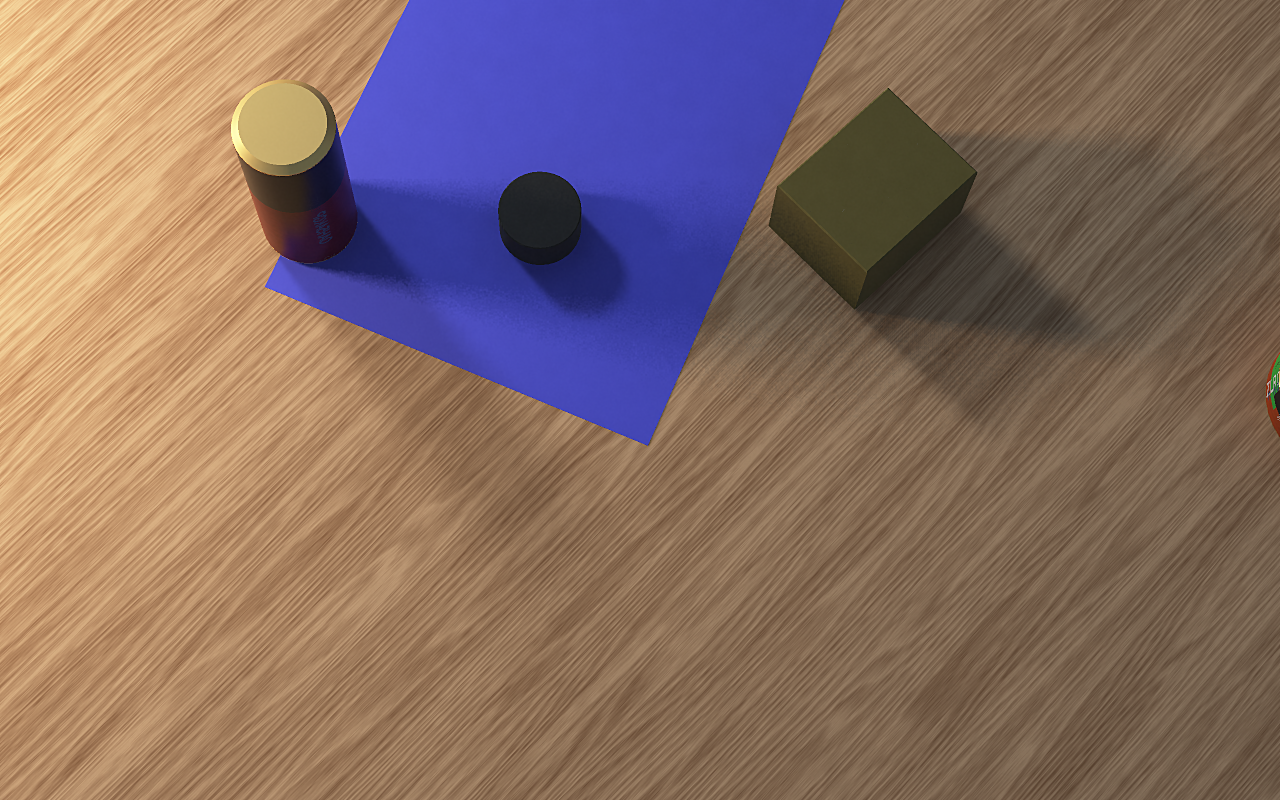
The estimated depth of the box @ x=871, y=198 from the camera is 4 feet.
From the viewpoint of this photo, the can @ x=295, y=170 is 4 feet away.
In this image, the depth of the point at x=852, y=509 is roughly 4 feet.
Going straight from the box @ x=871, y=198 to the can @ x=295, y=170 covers 1 foot.
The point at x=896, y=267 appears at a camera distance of 4 feet.
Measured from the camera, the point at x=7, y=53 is 4 feet away.
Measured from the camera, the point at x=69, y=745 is 4 feet away.
